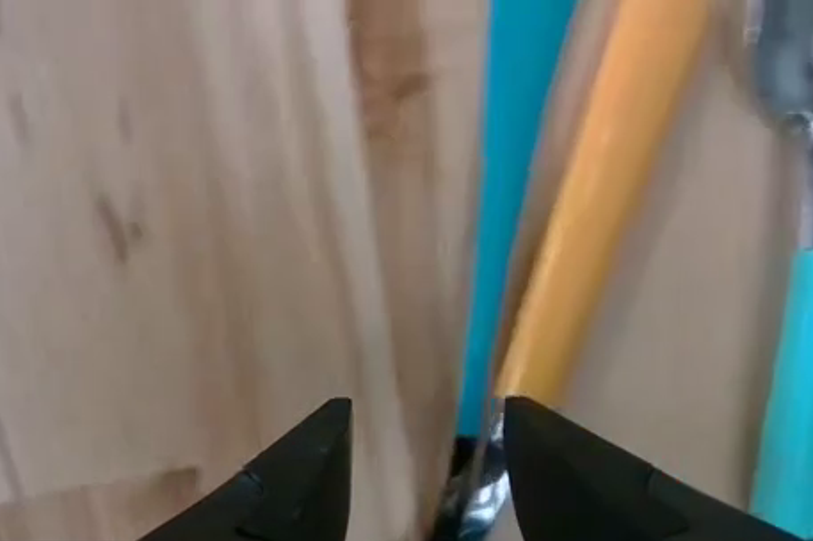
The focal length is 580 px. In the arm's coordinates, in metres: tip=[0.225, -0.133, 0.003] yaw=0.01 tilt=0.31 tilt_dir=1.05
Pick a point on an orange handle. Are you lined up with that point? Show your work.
Orange handle: at (609, 178)
Where the gripper would land: (417, 408)
Offset right in the image ≈ 0.039 m
Offset up in the image ≈ 0.049 m
Image right, in the arm's axes = (cos(yaw), sin(yaw)) = (cos(0.01), sin(0.01)) = (1.000, 0.010)
Image up, in the arm's axes = (-sin(yaw), cos(yaw)) = (-0.010, 1.000)
Move = offset right × image right + offset up × image up = 0.039 × (1.000, 0.010) + 0.049 × (-0.010, 1.000) = (0.039, 0.049) m
Goal = tip + move = (0.225, -0.133) + (0.039, 0.049) = (0.264, -0.084) m
Length of the move = √(0.039² + 0.049²) = 0.063 m
Lined up (within 0.02 m)? 0.063 ≥ 0.02, so no
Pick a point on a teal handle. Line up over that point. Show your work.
Teal handle: at (518, 178)
Where the gripper would land: (417, 408)
Offset right in the image ≈ 0.021 m
Offset up in the image ≈ 0.049 m
Image right, in the arm's axes = (cos(yaw), sin(yaw)) = (cos(0.01), sin(0.01)) = (1.000, 0.010)
Image up, in the arm's axes = (-sin(yaw), cos(yaw)) = (-0.010, 1.000)
Move = offset right × image right + offset up × image up = 0.021 × (1.000, 0.010) + 0.049 × (-0.010, 1.000) = (0.021, 0.049) m
Goal = tip + move = (0.225, -0.133) + (0.021, 0.049) = (0.246, -0.084) m
Length of the move = √(0.021² + 0.049²) = 0.053 m
Lined up before the move (within 0.02 m)? 0.053 ≥ 0.02, so no
